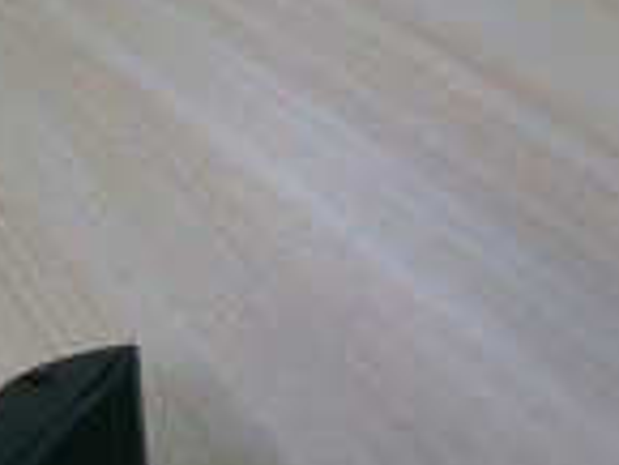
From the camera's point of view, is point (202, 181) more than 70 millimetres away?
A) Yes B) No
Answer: A
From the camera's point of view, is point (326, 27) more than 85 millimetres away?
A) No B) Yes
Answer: B
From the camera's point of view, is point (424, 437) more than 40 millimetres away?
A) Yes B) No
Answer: A
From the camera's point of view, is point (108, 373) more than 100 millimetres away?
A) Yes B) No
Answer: B
